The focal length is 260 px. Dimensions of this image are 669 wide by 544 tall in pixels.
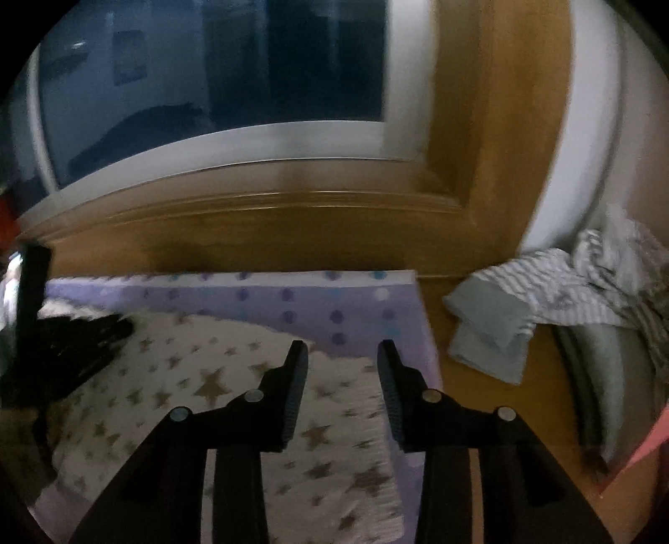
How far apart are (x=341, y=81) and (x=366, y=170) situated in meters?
0.113

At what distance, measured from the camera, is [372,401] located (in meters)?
0.159

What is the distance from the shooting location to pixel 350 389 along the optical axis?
16.5cm

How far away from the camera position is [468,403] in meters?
0.170

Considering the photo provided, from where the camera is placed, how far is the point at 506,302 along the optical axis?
20.7cm

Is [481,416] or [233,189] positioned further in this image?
[233,189]

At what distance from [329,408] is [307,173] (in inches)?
8.39

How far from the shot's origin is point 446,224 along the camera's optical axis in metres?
0.227

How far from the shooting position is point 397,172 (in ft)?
0.824

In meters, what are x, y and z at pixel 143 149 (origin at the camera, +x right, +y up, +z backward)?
(-0.278, 0.188, -0.254)

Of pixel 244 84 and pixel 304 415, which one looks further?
pixel 244 84

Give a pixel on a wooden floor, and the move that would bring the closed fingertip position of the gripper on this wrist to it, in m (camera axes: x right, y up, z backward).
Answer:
(494, 398), offset (0.130, -0.062, -0.042)

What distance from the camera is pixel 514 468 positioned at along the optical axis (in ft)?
0.142

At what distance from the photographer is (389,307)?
0.721 feet

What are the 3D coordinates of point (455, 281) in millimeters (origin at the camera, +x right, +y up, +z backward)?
(130, -1, -265)

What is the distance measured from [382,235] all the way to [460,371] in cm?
14.1

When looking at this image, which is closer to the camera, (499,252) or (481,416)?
(481,416)

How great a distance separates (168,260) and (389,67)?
329 mm
